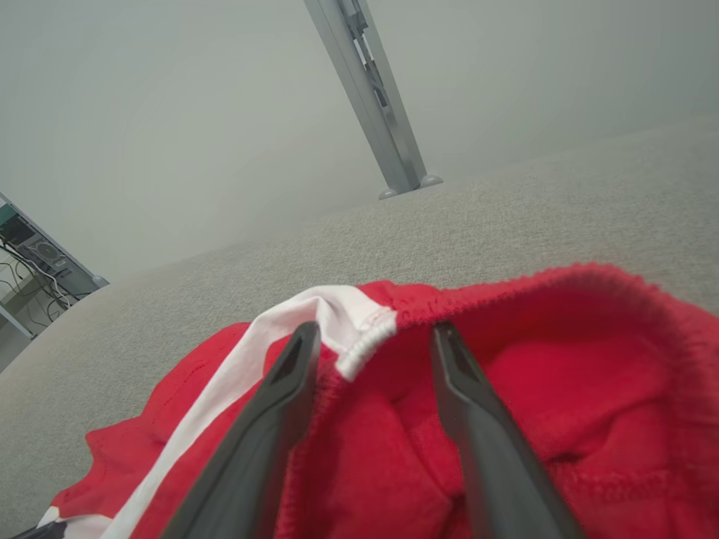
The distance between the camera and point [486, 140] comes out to 0.575 m.
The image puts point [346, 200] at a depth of 0.709 m.
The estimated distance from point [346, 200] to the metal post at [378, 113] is 0.169 m.
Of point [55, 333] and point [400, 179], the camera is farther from point [400, 179].
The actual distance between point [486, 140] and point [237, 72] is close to 0.404 m.
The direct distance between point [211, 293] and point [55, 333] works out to 0.339 m.
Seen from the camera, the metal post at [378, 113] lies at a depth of 0.598 m.
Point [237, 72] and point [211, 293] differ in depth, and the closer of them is point [211, 293].
